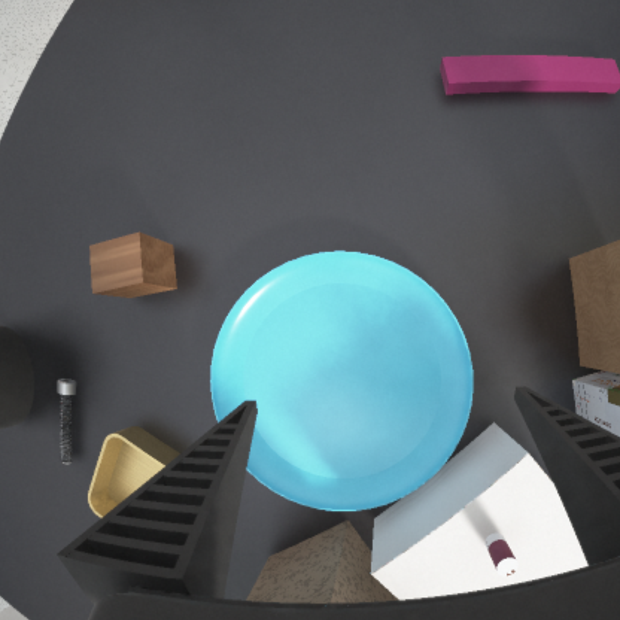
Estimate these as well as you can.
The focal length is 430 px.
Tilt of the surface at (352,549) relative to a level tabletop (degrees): 90
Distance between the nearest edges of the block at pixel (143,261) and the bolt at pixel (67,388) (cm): 8
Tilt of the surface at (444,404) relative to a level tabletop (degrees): 18
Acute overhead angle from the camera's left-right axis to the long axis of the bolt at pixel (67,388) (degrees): 83
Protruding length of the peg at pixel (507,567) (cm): 3
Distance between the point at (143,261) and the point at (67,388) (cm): 13
